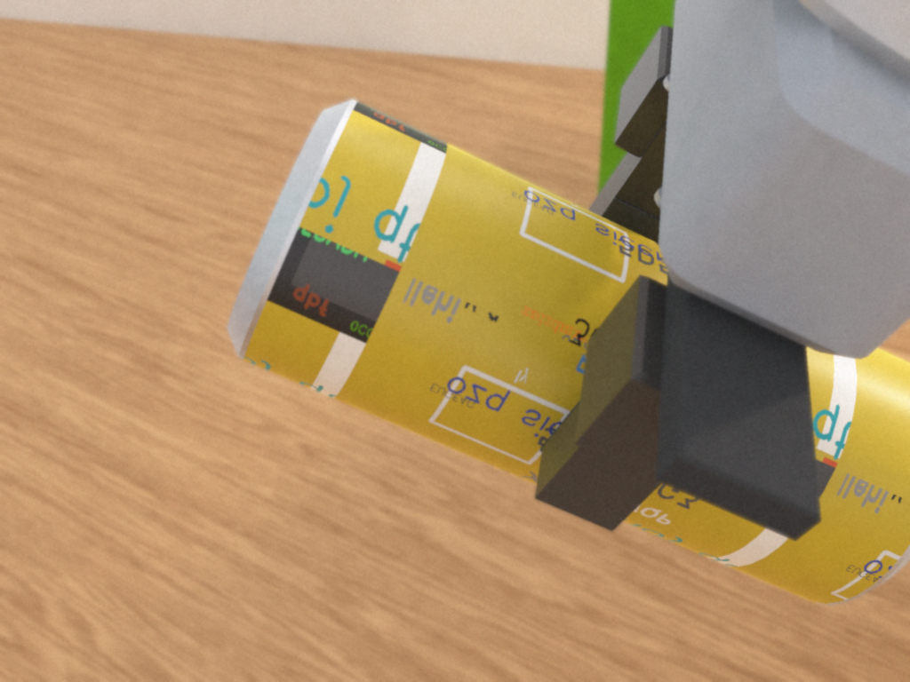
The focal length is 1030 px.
The distance between the lens and pixel (x=342, y=118) is 178 mm.
Between the can seen at (x=502, y=329) and pixel (x=201, y=608), the one closer to the camera is the can seen at (x=502, y=329).
Measured from the camera, the farther of pixel (x=346, y=417) and pixel (x=810, y=486) is pixel (x=346, y=417).
Measured from the camera, the farther of pixel (x=813, y=611) and pixel (x=28, y=55) is pixel (x=28, y=55).
The estimated depth of pixel (x=433, y=199) from the camera is 175 mm.
